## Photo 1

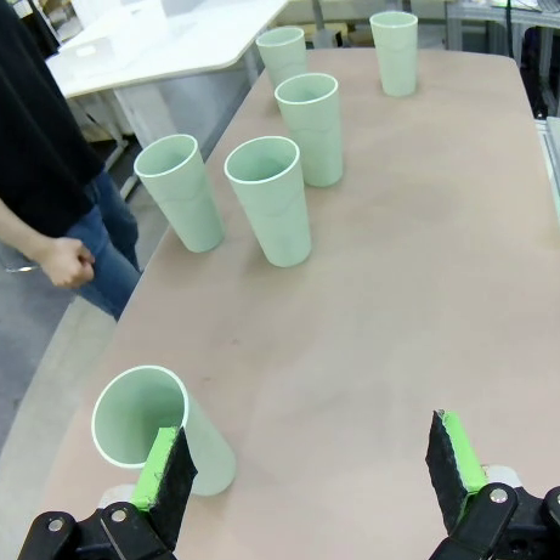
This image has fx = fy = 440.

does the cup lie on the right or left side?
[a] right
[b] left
b
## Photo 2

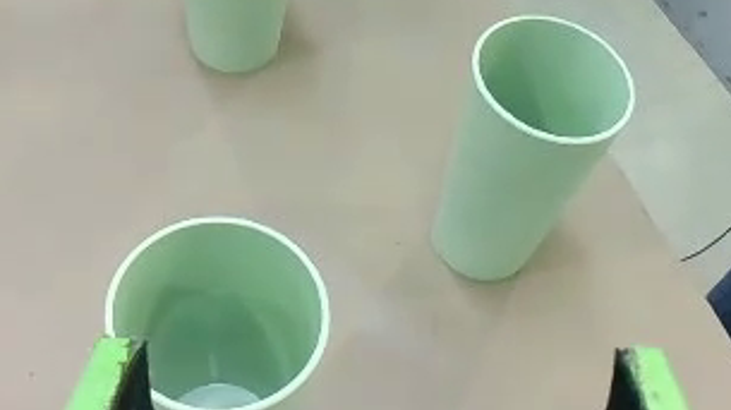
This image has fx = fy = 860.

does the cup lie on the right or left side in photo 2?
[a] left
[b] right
b
